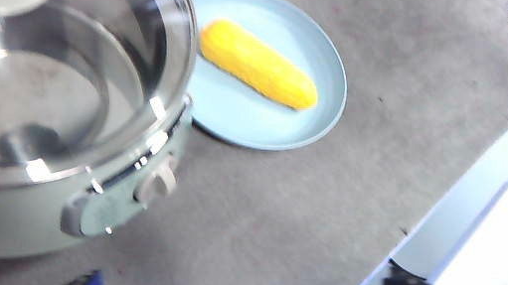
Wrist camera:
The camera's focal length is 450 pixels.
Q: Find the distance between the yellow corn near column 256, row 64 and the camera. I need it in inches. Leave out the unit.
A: 17.4
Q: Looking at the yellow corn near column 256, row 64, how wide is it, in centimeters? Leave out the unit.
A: 4.3
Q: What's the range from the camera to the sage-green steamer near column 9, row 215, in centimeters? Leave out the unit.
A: 25.1
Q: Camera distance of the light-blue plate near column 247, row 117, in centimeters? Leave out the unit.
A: 44.9
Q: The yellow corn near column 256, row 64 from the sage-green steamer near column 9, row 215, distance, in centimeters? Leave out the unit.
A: 27.5
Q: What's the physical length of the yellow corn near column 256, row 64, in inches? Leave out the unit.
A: 5.3
